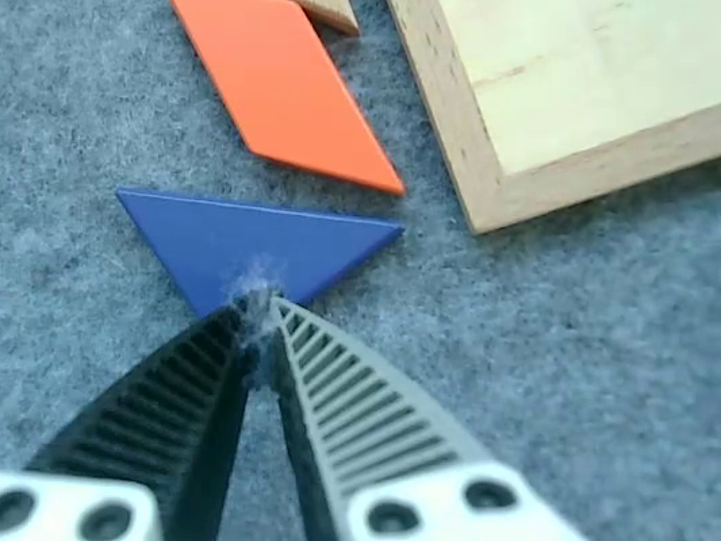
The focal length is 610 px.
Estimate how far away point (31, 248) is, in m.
0.153
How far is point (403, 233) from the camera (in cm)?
13.6
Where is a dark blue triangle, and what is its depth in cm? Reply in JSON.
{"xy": [223, 249], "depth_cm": 13.4}
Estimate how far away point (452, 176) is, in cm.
12.8
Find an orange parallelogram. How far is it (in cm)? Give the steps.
Pixel: (290, 102)
Endpoints: (232, 114), (329, 58)
Size in the image = √((329 - 232)² + (114 - 58)²) = 112 px
Physical size ≈ 2.5 cm
Depth = focal length × physical size / size in the image = 610 × 2.5 / 112 = 13.6 cm
